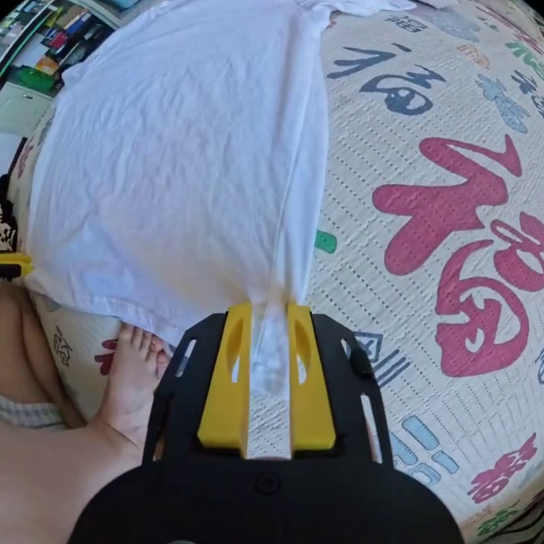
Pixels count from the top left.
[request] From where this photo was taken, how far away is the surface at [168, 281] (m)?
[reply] 0.178 m
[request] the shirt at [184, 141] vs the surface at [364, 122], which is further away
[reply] the shirt at [184, 141]
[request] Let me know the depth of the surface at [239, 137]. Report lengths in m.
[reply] 0.160 m
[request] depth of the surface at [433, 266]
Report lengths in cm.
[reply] 12.9 cm
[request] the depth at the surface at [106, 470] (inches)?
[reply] 5.1 in
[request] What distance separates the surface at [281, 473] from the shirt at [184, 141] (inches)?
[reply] 8.8 in
